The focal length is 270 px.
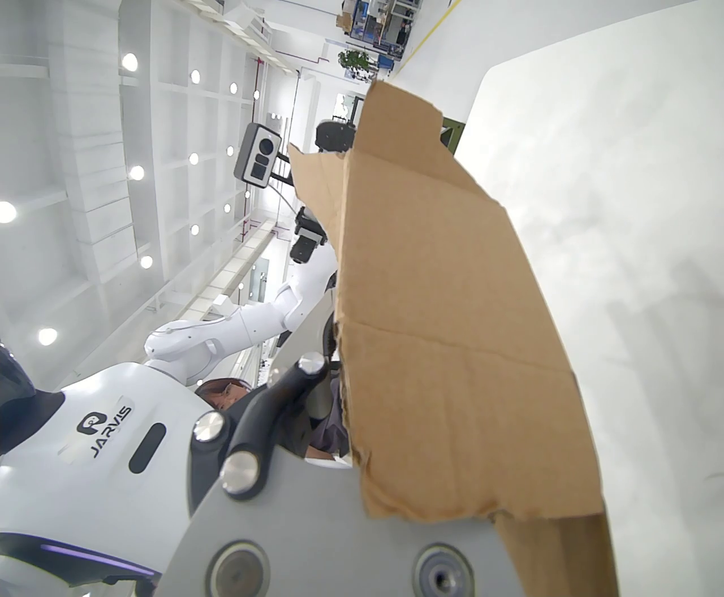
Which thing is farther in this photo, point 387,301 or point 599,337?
point 599,337

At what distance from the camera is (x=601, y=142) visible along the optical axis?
25.4 centimetres

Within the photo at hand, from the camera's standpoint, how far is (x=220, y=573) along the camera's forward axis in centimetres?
4.2

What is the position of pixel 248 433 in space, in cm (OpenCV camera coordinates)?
(-2.4, 3.4, 6.2)

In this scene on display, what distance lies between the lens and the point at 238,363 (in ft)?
18.815

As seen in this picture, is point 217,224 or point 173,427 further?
point 217,224

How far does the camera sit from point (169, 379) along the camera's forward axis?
0.453m

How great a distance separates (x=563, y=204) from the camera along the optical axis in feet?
0.964

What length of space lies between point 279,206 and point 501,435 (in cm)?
778.3

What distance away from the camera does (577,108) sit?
0.289 metres

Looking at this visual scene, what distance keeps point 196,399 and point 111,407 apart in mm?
126

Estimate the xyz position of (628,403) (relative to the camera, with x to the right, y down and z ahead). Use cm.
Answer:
(22.0, 9.2, 19.3)

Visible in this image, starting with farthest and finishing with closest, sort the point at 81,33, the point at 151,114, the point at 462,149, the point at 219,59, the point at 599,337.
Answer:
the point at 219,59 → the point at 151,114 → the point at 81,33 → the point at 462,149 → the point at 599,337

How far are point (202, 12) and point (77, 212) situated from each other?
4.143 metres

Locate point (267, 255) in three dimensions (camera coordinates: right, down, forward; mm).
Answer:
(-2211, -823, 6967)

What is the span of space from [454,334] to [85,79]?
5.395 metres

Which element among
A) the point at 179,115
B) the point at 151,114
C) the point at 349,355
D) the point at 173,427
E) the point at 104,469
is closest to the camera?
the point at 349,355

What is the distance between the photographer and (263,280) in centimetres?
690.0

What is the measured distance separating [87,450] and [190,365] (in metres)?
0.248

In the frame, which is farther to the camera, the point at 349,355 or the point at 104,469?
the point at 104,469

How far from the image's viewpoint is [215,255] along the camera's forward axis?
21.492ft

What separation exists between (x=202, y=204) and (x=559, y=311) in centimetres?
698.1

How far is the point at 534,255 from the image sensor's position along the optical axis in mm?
328
